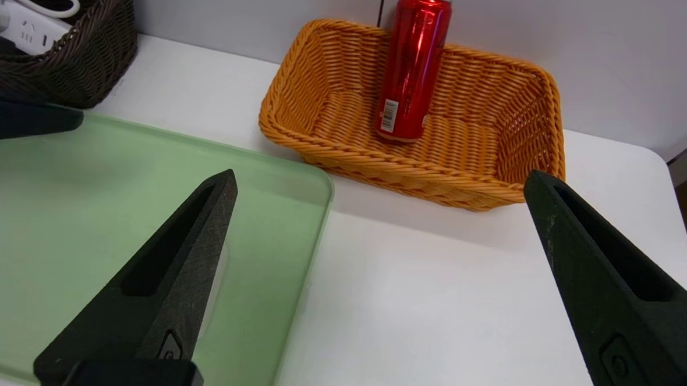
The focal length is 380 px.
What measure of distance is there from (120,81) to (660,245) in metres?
0.689

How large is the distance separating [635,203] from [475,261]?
231 mm

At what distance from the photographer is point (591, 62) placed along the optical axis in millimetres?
425

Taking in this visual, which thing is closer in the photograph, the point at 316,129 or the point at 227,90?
the point at 316,129

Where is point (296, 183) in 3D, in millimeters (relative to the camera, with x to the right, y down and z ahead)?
(-52, -10, 426)

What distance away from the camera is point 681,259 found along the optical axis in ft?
1.350

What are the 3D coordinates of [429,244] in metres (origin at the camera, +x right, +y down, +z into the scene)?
(0.091, 0.055, 0.399)

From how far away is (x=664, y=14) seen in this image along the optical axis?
37.0 cm

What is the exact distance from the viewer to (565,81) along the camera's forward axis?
0.452 metres

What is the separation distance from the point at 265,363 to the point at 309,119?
0.272m

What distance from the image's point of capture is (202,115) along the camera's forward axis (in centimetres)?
47.4

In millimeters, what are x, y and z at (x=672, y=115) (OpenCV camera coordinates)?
(401, -94, 455)

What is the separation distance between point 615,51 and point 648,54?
3.3 cm

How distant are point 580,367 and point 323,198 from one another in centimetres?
29.5

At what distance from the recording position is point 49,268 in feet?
1.162

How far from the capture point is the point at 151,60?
0.525 metres

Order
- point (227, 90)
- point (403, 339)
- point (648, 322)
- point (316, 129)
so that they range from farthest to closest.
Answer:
point (227, 90)
point (316, 129)
point (403, 339)
point (648, 322)

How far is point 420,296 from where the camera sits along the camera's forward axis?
1.202ft

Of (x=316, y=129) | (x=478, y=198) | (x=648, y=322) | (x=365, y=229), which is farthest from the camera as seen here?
(x=316, y=129)

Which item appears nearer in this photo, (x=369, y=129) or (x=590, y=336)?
(x=590, y=336)

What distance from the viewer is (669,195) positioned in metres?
0.461

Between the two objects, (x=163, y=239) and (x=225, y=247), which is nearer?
(x=163, y=239)
